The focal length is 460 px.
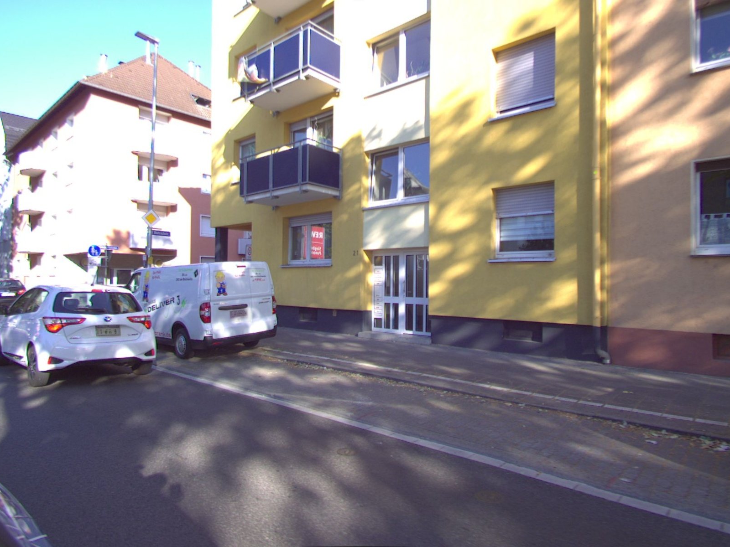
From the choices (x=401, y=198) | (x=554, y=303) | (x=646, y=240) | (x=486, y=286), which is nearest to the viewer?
(x=646, y=240)

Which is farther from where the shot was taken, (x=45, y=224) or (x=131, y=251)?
(x=45, y=224)

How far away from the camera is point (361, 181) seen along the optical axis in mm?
11533

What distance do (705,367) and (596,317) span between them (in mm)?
1625

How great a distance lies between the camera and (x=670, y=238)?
7285 millimetres

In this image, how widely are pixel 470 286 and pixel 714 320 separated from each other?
4027mm

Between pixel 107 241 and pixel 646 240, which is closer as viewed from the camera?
pixel 646 240

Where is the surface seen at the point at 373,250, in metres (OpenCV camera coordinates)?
(0.22, -0.58, 11.78)

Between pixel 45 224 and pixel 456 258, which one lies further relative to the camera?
pixel 45 224

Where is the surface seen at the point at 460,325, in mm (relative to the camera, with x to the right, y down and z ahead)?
(2022, 1081, 9705)

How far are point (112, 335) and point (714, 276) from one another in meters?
8.90

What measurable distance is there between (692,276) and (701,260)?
0.27 metres

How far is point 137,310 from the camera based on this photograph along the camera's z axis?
665 cm

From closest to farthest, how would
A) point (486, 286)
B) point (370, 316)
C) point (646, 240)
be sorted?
point (646, 240), point (486, 286), point (370, 316)

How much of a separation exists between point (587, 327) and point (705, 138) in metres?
3.40

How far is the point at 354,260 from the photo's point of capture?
11638 millimetres

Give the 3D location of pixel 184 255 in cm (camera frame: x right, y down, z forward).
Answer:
(-1149, -112, 2885)

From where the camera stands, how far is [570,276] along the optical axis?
26.8 feet

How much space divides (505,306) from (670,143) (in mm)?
3756

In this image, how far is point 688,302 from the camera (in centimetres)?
713

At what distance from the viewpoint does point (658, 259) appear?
7393 mm

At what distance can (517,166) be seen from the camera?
8.84m

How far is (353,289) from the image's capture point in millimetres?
11626
